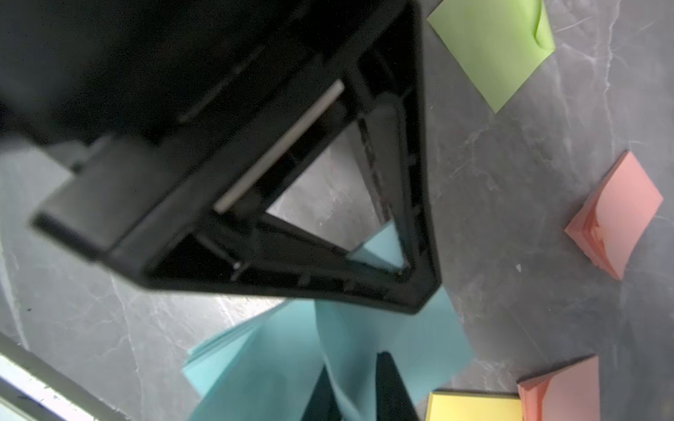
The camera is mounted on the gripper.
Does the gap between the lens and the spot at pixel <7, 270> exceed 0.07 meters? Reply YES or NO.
YES
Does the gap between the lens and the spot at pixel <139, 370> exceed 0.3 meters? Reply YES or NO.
NO
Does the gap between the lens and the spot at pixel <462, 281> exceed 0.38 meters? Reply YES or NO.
NO
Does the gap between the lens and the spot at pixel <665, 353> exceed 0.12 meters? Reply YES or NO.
YES
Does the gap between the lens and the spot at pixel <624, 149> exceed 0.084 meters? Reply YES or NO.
YES
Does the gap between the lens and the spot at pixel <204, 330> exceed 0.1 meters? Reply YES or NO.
YES
